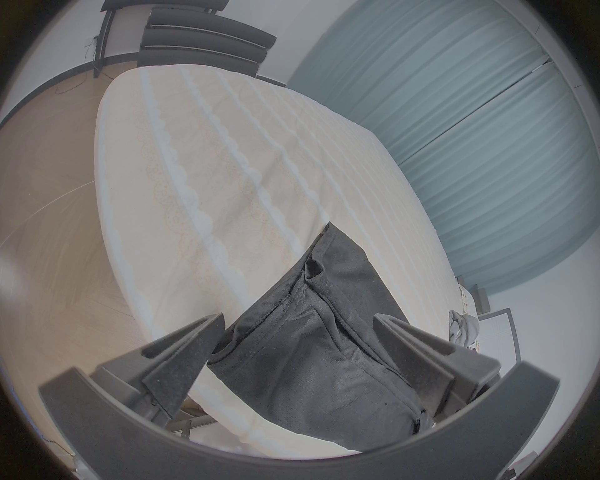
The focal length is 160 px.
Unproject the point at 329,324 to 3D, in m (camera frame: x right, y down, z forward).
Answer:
(0.031, 0.087, 0.155)

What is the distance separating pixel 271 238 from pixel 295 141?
0.21m

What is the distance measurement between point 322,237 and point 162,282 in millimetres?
171

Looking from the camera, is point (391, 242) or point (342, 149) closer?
point (391, 242)

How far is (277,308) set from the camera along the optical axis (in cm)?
13.6

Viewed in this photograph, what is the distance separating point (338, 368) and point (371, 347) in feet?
0.17

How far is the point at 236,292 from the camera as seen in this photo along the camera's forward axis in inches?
4.92

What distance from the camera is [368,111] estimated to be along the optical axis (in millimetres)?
1208

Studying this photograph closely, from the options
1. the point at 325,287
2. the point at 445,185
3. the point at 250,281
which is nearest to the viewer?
the point at 250,281

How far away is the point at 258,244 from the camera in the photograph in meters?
0.15

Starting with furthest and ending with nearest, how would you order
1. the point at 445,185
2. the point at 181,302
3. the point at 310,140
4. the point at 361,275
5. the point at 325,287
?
1. the point at 445,185
2. the point at 310,140
3. the point at 361,275
4. the point at 325,287
5. the point at 181,302

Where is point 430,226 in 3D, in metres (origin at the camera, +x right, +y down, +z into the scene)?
(0.930, -0.098, 0.950)

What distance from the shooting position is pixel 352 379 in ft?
0.46

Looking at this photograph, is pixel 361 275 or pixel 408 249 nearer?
pixel 361 275

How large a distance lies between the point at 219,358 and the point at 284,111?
1.447ft

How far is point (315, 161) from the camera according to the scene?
28.5 centimetres

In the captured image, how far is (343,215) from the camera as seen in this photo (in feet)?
0.86

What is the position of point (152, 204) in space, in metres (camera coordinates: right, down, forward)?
(-0.124, -0.030, 0.107)

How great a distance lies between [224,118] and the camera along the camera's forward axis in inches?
7.54

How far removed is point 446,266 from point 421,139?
1.06 meters

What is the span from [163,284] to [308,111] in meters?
0.53

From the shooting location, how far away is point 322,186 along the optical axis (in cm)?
26.0
